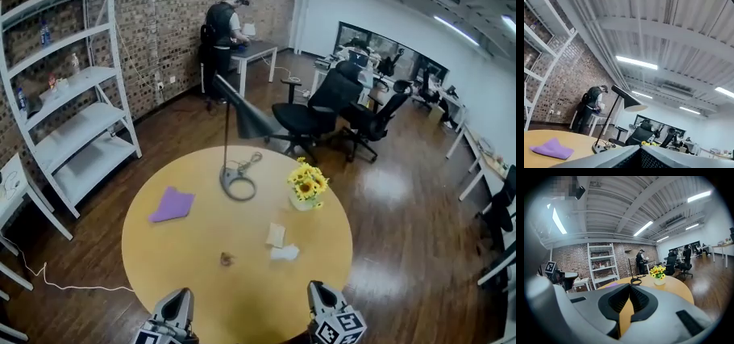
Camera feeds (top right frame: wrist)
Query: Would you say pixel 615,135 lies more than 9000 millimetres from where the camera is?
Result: No
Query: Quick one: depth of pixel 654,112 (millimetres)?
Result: 5023 millimetres
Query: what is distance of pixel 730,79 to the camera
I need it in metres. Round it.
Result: 2.02 metres
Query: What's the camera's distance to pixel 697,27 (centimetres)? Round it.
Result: 151 centimetres
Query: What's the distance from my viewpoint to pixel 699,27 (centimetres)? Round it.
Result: 148 centimetres
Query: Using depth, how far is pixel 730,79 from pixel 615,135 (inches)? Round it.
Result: 182 inches
